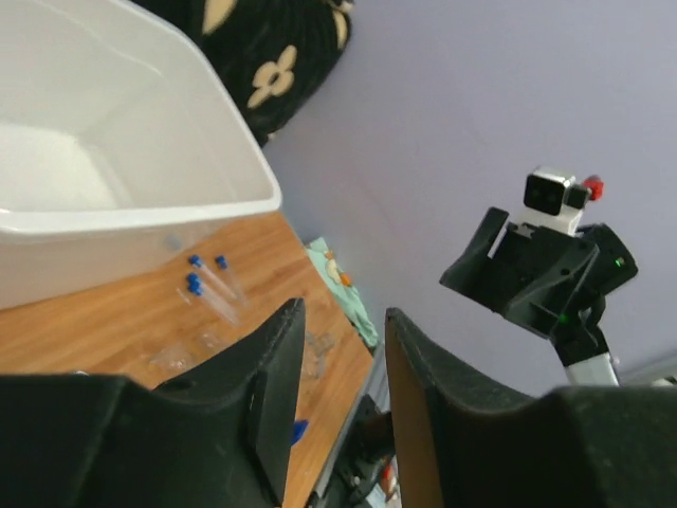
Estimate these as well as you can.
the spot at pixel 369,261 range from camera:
93 cm.
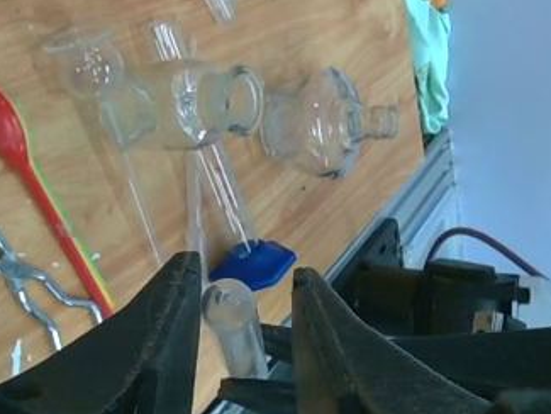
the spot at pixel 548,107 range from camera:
77 cm.
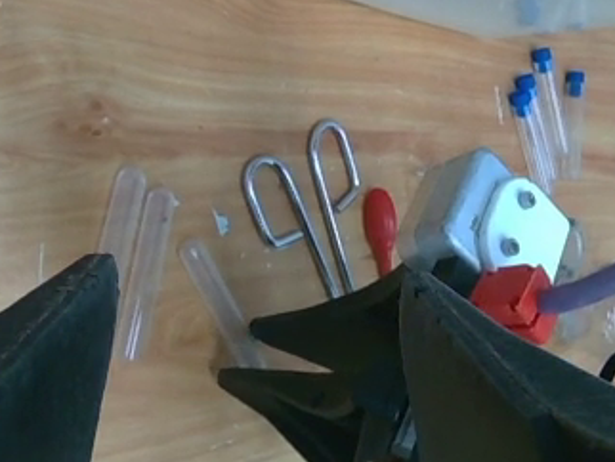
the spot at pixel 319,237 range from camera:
41 cm.
